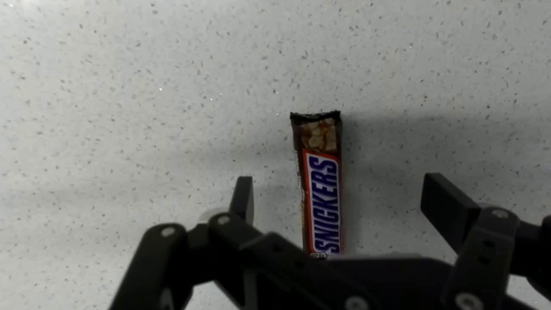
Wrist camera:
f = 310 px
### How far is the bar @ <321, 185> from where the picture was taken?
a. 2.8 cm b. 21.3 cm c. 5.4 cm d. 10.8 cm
b.

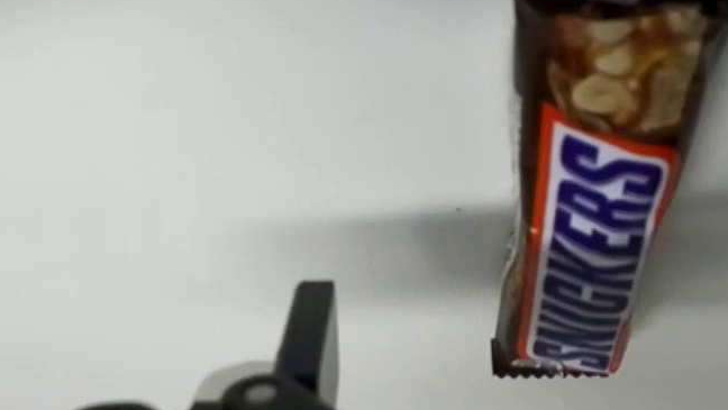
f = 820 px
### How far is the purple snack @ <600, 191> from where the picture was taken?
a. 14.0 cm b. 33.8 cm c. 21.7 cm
a.

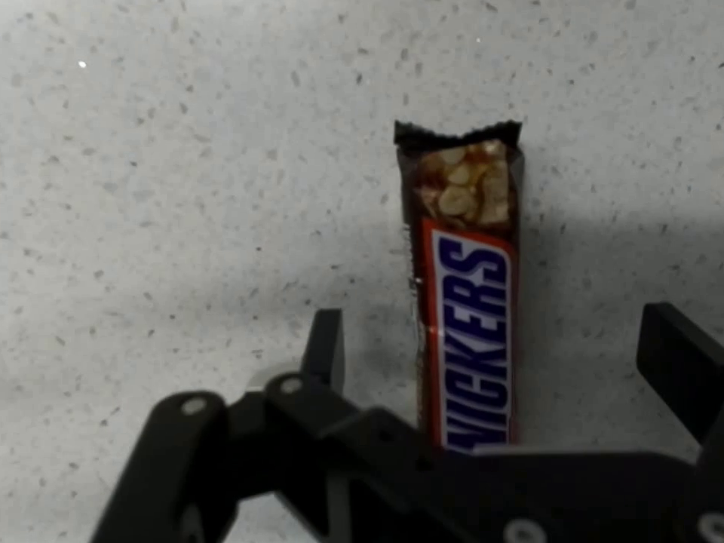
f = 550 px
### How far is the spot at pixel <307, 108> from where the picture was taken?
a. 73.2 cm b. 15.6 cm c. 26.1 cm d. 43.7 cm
b.

